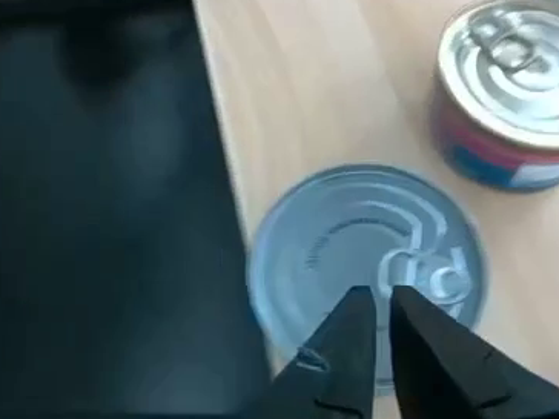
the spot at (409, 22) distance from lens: 27.5 cm
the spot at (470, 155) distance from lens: 21.0 cm
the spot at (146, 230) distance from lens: 39.6 cm
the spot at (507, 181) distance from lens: 21.2 cm
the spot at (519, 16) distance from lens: 21.6 cm
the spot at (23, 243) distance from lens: 40.1 cm
